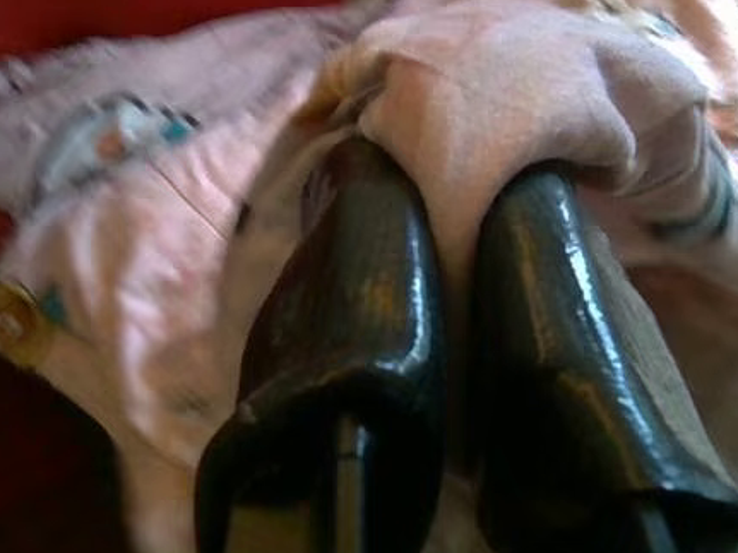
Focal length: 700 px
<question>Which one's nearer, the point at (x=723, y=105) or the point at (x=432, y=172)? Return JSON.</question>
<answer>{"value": "point at (x=432, y=172)"}</answer>
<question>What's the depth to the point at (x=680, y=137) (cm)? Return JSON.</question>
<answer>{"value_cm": 9.9}</answer>
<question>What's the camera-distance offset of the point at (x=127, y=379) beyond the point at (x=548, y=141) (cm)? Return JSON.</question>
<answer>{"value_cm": 46.9}</answer>
